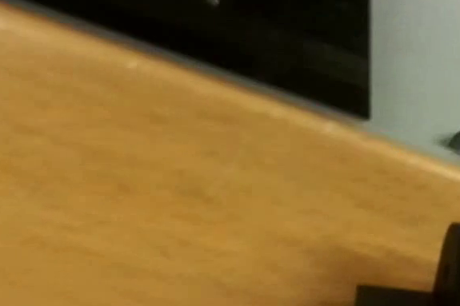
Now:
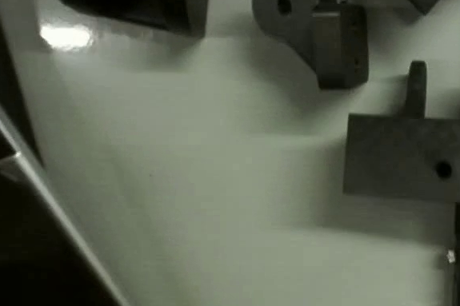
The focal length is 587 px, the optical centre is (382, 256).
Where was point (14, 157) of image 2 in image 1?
out of view
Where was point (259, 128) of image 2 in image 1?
out of view
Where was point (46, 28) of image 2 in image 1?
out of view
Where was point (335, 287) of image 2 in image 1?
out of view
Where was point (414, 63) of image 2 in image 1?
out of view
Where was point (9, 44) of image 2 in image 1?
out of view
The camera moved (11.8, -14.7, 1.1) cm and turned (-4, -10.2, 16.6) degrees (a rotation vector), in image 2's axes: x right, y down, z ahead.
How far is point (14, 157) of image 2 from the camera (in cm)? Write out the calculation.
In image 1: out of view, so can't triangulate
Depth by eye ≈ 21.9 cm
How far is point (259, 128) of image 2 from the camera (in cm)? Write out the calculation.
In image 1: out of view, so can't triangulate
Depth by eye ≈ 25.6 cm
